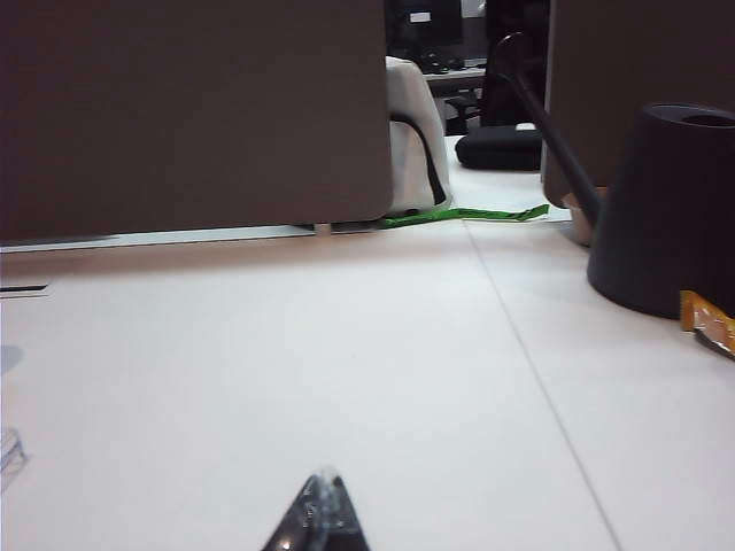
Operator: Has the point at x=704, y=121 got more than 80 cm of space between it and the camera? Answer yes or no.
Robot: no
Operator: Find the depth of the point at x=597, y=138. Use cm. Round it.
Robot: I'd estimate 66 cm.
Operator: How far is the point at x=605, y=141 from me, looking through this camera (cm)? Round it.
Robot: Maybe 66 cm.
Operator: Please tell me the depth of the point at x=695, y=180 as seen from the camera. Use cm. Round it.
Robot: I'd say 43 cm.
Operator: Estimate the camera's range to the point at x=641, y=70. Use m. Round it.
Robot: Roughly 0.62 m.
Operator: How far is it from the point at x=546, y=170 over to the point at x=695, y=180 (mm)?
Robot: Approximately 269 mm.
